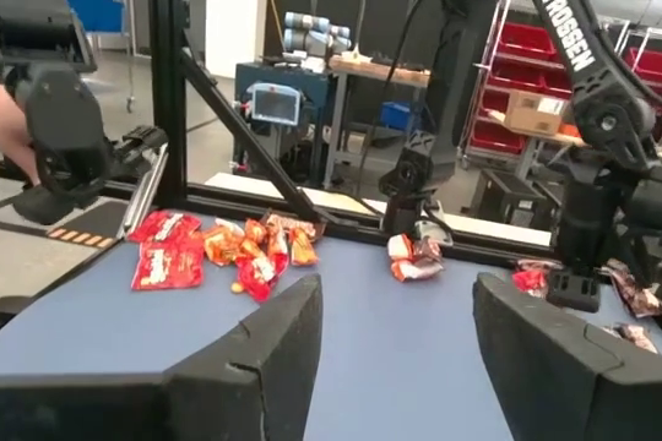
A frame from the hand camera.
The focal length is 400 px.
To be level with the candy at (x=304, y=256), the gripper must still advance 377 millimetres.
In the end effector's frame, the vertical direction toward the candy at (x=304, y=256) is down.
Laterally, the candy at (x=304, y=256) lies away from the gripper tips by 85 millimetres left.
